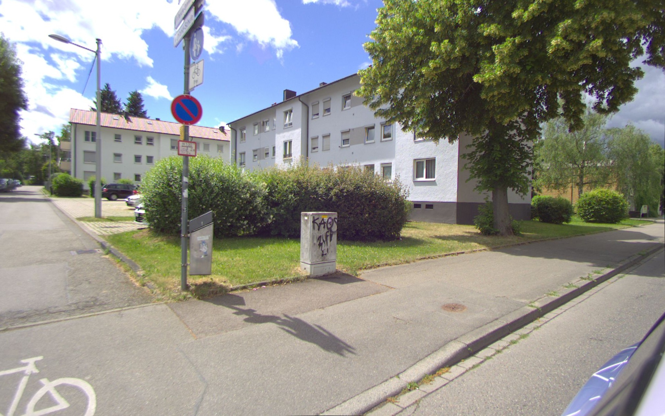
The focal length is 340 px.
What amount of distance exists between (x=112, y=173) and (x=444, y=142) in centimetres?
4582

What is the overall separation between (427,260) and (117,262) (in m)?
6.32

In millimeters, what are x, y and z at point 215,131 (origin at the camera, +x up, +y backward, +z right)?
(11508, -57164, -18692)

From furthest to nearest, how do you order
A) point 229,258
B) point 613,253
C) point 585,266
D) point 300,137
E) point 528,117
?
point 300,137
point 528,117
point 613,253
point 585,266
point 229,258

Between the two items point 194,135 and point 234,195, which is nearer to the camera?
point 234,195

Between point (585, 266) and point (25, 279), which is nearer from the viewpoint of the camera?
point (25, 279)

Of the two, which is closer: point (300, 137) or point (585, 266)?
point (585, 266)

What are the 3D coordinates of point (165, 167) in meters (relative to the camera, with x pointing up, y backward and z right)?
(0.85, -8.31, -3.93)

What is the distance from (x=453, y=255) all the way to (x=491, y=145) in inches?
250

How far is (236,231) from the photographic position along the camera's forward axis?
8985 mm

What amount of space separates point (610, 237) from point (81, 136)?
179 feet

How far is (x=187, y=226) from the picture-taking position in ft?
26.1

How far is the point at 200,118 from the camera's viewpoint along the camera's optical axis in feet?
15.8

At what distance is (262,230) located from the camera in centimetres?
1030

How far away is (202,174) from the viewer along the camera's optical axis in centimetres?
810

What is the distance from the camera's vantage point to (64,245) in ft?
25.8

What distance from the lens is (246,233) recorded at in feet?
30.8

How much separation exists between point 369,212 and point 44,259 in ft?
24.3

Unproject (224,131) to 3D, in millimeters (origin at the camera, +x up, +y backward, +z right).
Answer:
(11775, -58179, -17491)

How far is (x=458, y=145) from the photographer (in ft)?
57.3

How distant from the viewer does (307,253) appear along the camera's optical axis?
19.8 feet

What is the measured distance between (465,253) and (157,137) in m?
51.0

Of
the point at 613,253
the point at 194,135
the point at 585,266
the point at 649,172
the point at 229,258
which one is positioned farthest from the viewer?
the point at 194,135
